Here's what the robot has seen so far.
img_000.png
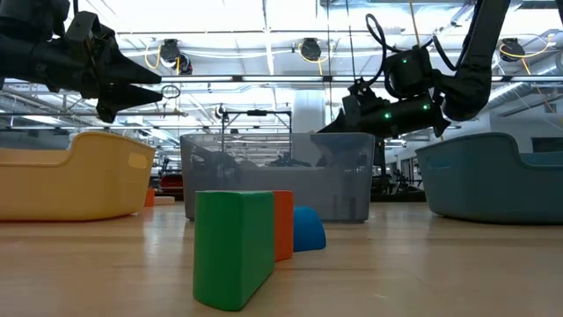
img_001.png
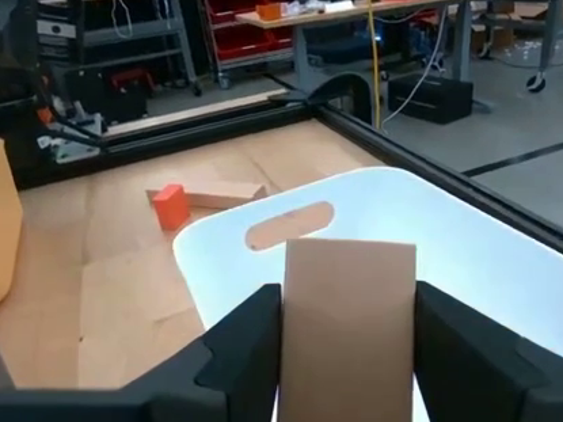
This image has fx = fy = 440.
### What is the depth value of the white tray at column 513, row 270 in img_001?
18.7 cm.

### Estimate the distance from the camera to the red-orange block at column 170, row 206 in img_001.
37.8 cm.

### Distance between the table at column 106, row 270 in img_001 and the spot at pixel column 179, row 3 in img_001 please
394.9 cm.

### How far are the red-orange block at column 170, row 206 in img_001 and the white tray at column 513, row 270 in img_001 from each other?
27.5 cm.

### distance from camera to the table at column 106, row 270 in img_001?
34.2 cm.

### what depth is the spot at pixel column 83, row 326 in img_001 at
28.8 cm.

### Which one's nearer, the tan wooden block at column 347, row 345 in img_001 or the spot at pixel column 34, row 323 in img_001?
The tan wooden block at column 347, row 345 in img_001.

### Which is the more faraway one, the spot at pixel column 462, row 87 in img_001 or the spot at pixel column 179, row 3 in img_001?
The spot at pixel column 179, row 3 in img_001.

